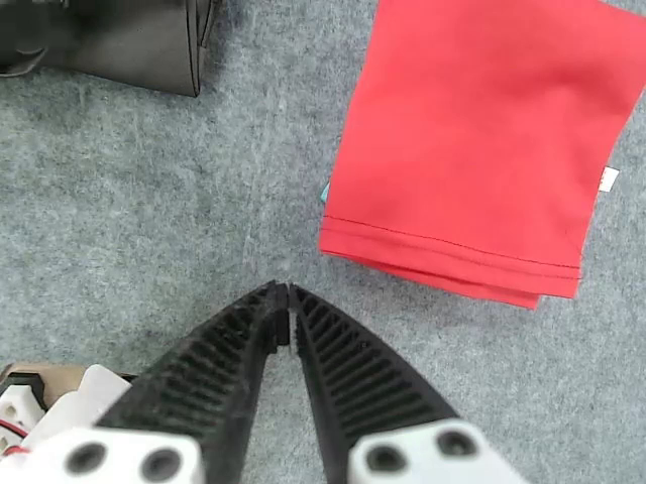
What distance separates the red shirt at 474,141 from the camera, in m? A rough figure will do. Format: JSON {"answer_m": 0.25}
What distance separates the spot at 190,214 from the camera, in m? A rough figure will do. Format: JSON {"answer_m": 0.27}
What distance separates the spot at 102,121 from the camera, in m? A rough figure will do. Format: JSON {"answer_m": 0.25}
What distance separates the spot at 623,111 from the camera, in m? A rough figure will do. Format: JSON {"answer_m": 0.24}
What distance separates the spot at 58,208 from the camera, in m? A rough figure will do. Format: JSON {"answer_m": 0.24}
What distance separates the spot at 454,437 from the camera, in m? A rough figure will do. Format: JSON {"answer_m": 0.08}
